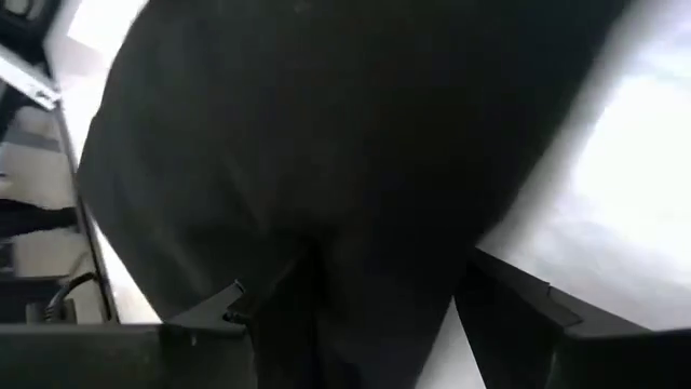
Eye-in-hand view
the black cloth located at (323, 151)–the spot at pixel (99, 298) distance - 213 millimeters
the black cloth located at (323, 151) depth from viewpoint - 132 millimeters
camera depth of the spot at pixel (533, 338) - 65 millimeters
the spot at pixel (235, 29) depth - 160 millimeters
the spot at pixel (333, 212) z distance from camera - 127 millimeters
depth at the spot at pixel (99, 298) - 239 millimeters
